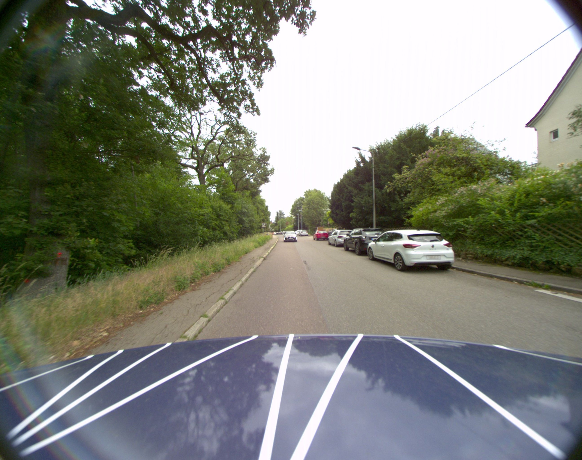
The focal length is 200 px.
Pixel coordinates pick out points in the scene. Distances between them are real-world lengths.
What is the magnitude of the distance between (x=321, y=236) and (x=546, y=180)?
69.0ft

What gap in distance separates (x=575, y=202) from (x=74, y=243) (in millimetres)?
14159

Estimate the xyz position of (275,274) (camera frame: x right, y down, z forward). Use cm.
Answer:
(-62, 161, 775)

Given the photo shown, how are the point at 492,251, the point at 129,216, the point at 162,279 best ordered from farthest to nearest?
the point at 129,216 > the point at 492,251 > the point at 162,279

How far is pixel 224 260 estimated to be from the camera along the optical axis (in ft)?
29.2

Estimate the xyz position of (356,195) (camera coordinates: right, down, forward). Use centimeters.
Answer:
(598, -341, 1905)

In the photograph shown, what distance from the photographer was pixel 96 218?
7.10m

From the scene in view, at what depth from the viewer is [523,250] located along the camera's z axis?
6302mm

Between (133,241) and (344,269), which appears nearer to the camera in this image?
(344,269)

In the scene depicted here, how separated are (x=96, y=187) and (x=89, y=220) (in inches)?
41.0

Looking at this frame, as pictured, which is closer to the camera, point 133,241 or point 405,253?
point 405,253

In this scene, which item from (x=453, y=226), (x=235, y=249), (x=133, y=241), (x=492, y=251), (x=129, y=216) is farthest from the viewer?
(x=235, y=249)

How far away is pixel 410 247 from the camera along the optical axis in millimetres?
6701

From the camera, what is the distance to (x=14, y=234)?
4474mm

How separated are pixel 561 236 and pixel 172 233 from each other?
46.9 ft

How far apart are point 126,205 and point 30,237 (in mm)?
3360

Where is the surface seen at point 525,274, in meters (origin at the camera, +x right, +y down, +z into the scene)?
(6.83, 1.25, 6.00)

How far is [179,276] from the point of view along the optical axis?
5.66 metres

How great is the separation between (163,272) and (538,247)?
11.0 metres

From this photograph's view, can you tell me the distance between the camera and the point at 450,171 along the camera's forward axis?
31.0 feet

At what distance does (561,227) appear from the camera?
5665 millimetres

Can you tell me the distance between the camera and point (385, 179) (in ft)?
52.6

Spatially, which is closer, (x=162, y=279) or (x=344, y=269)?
(x=162, y=279)
